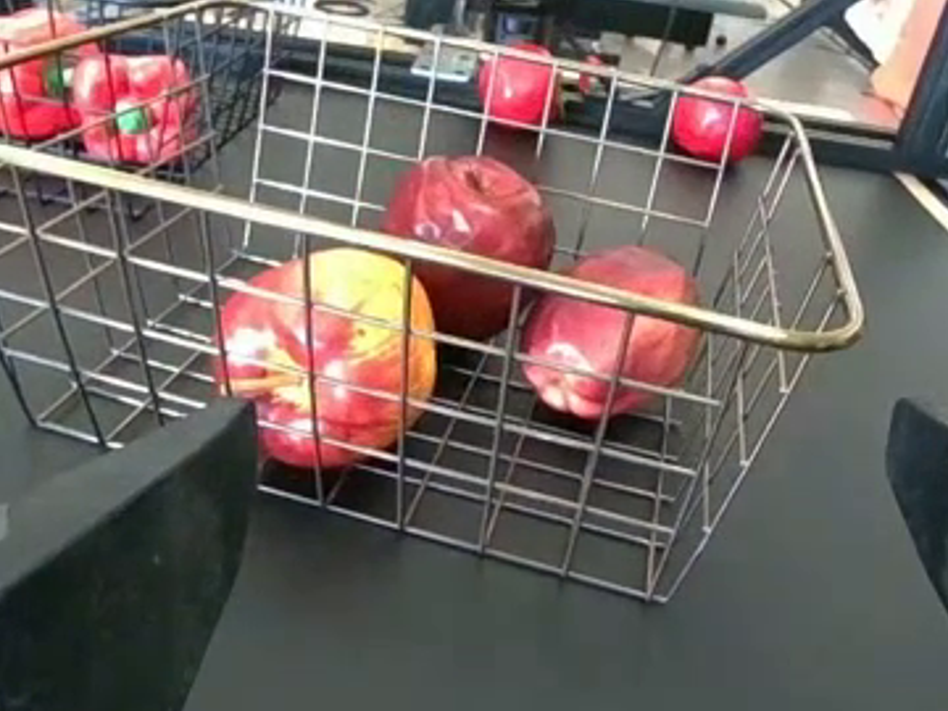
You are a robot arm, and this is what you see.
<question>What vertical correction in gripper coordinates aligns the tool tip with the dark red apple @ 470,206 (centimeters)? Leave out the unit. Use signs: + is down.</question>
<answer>3.2</answer>
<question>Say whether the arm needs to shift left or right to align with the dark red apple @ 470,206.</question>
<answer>left</answer>
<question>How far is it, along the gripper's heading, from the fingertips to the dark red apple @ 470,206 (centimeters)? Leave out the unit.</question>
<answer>23.5</answer>
